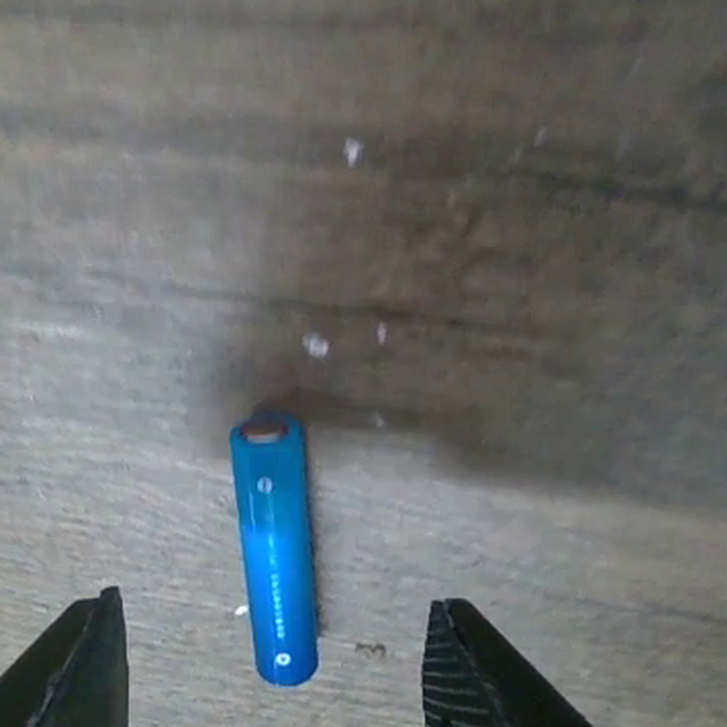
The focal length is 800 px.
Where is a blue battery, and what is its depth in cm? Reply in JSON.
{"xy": [268, 458], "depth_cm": 10.9}
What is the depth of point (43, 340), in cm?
11.9
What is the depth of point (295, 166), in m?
0.103
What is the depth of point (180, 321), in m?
0.114
